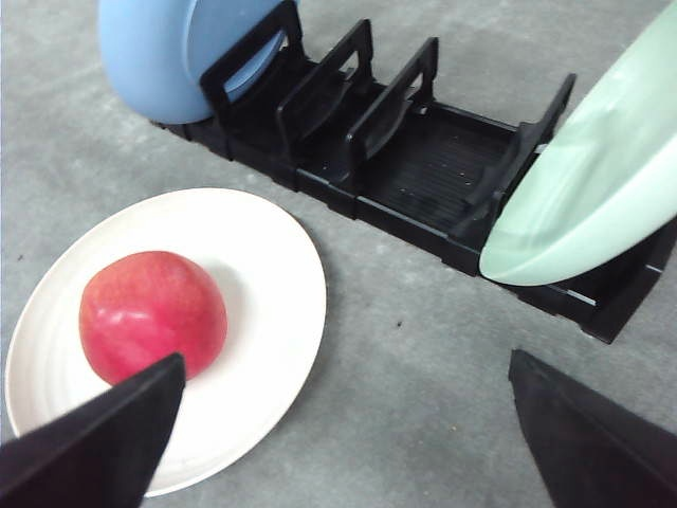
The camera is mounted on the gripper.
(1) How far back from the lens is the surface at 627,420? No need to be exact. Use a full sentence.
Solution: By my estimate, the surface at 627,420 is 8 centimetres from the camera.
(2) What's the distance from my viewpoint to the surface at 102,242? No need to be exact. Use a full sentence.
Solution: Looking through the camera, the surface at 102,242 is about 34 centimetres away.
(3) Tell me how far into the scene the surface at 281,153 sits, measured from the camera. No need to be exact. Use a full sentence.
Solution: From where the picture was taken, the surface at 281,153 is about 35 centimetres away.
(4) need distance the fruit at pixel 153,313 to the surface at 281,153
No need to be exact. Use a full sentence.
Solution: The real-world distance between the fruit at pixel 153,313 and the surface at 281,153 is approximately 16 centimetres.
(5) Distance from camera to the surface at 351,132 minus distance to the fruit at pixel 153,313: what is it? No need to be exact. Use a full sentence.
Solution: From the camera, the surface at 351,132 is more distant than the fruit at pixel 153,313 by 4 centimetres.
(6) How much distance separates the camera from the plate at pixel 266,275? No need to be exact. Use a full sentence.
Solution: By my estimate, the plate at pixel 266,275 is 33 centimetres from the camera.
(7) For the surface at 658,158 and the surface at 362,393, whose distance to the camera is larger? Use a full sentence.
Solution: Ranking the surface at 658,158 and the surface at 362,393 by depth, the farther comes out as the surface at 362,393.
